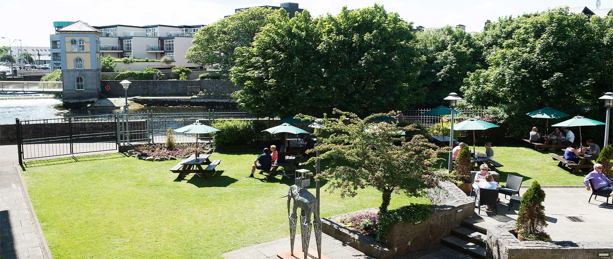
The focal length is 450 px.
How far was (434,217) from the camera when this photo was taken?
32.2ft

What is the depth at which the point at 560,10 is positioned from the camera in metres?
22.2

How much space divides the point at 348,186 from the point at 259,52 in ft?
44.5

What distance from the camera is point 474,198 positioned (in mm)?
11383

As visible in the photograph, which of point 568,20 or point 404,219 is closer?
point 404,219

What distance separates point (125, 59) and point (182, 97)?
1950cm

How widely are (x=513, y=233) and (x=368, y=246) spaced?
2838mm

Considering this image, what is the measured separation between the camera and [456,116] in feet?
81.6

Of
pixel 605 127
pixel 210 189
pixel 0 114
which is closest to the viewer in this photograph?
pixel 210 189

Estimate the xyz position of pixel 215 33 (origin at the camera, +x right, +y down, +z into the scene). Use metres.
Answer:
(-11.79, -12.32, 57.41)

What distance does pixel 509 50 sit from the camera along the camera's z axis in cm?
2350

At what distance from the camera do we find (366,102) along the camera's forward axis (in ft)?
68.9

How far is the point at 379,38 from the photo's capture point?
21.0 metres

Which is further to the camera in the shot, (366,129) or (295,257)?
(366,129)

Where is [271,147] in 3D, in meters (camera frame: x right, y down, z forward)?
(-1.28, 0.66, 16.28)

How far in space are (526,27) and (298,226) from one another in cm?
1855

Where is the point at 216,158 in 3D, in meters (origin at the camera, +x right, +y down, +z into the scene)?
(-3.84, 1.24, 18.89)

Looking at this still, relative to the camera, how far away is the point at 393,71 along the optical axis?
2073cm

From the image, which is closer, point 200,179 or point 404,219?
point 404,219

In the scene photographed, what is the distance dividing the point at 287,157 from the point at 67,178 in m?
7.64

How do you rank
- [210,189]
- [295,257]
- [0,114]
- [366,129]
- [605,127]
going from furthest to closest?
[0,114], [605,127], [210,189], [366,129], [295,257]

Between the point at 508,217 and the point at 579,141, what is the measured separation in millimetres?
13777

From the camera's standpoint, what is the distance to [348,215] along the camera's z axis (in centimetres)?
1077
